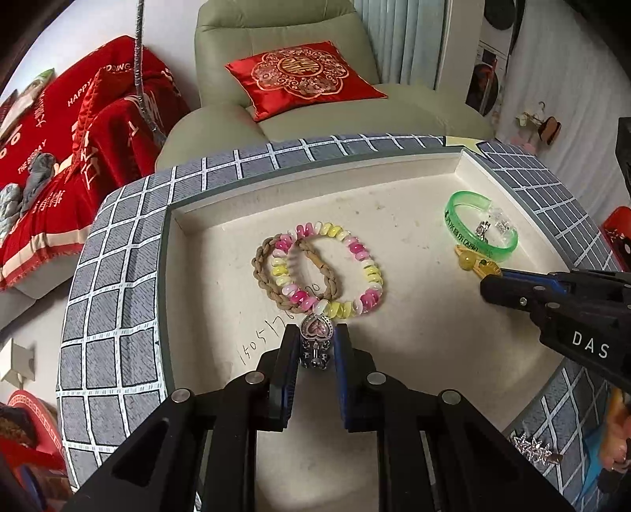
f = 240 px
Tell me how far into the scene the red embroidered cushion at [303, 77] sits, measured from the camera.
562 mm
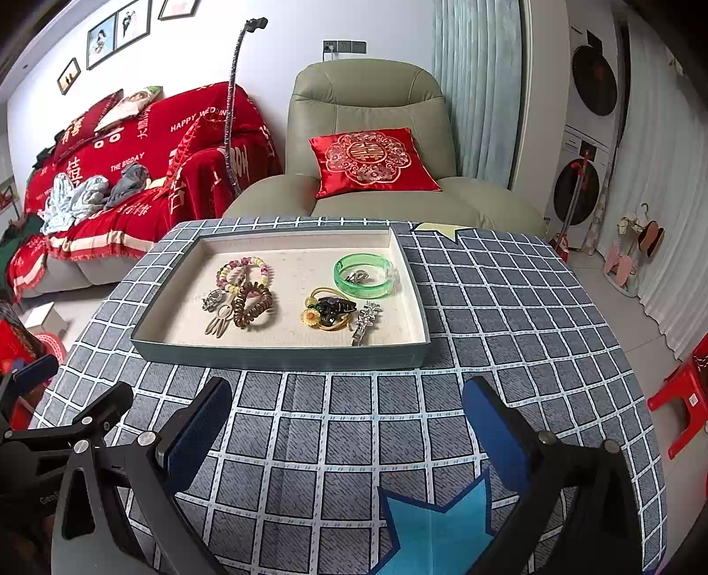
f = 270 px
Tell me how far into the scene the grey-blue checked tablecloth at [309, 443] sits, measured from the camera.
180 mm
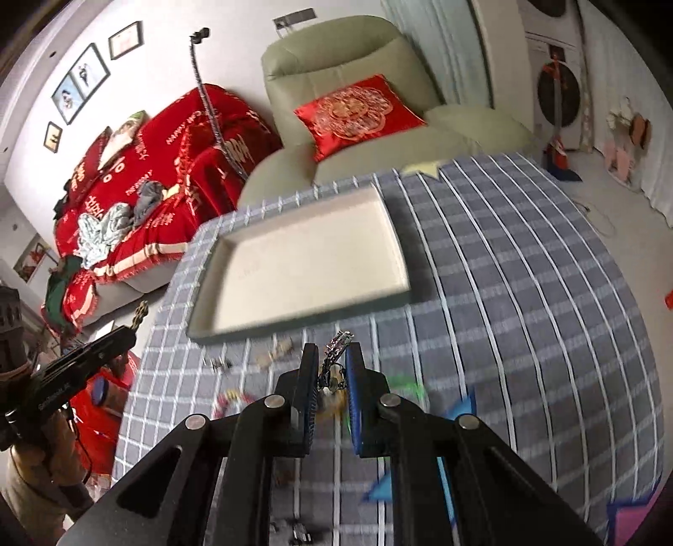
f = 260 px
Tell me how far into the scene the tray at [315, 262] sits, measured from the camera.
355 mm
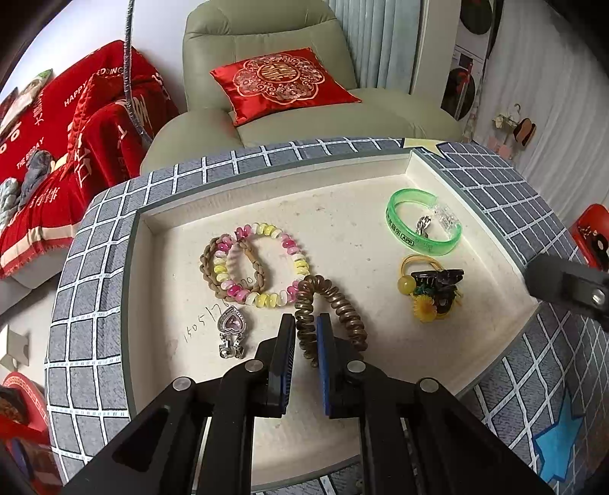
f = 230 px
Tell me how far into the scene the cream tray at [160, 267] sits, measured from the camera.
168 mm
